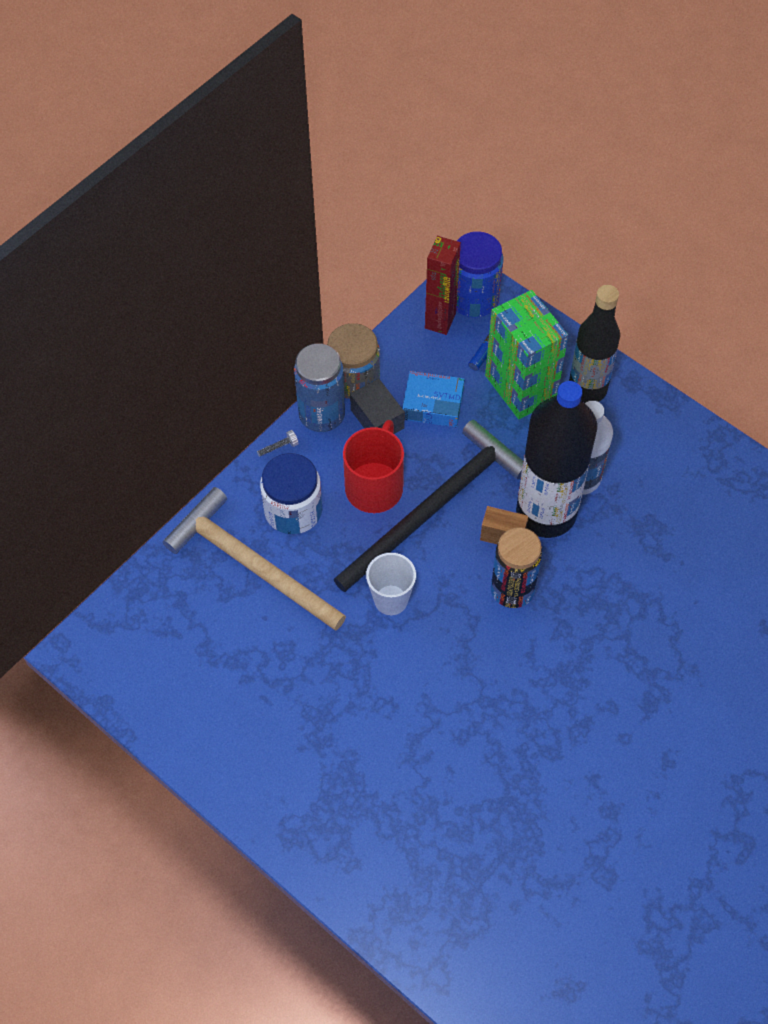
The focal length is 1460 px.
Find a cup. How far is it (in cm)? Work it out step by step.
Position in the image: (391, 582)
Edge pixels: (379, 610), (398, 554)
Apparent size = sqrt((398 - 379)^2 + (610 - 554)^2) = 59 px
Real size ≈ 8.1 cm
Distance from the camera = focal length * real size / apparent size = 1460 * 8.1 / 59 = 200.4 cm
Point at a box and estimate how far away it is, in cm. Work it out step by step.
Position in the image: (442, 284)
Edge pixels: (426, 284), (457, 286)
Apparent size = sqrt((457 - 426)^2 + (286 - 284)^2) = 31 px
Real size ≈ 4.7 cm
Distance from the camera = focal length * real size / apparent size = 1460 * 4.7 / 31 = 221.4 cm
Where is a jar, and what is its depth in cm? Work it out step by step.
Position in the image: (320, 387)
Edge pixels: (296, 389), (343, 385)
Apparent size = sqrt((343 - 296)^2 + (389 - 385)^2) = 47 px
Real size ≈ 6.7 cm
Distance from the camera = focal length * real size / apparent size = 1460 * 6.7 / 47 = 208.1 cm
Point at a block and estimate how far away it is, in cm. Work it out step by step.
Position in the image: (376, 407)
Edge pixels: (360, 423), (394, 398)
Apparent size = sqrt((394 - 360)^2 + (423 - 398)^2) = 42 px
Real size ≈ 6.3 cm
Distance from the camera = focal length * real size / apparent size = 1460 * 6.3 / 42 = 219.0 cm
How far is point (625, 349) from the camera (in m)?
3.080
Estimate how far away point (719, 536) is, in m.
2.075
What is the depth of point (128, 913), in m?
2.511
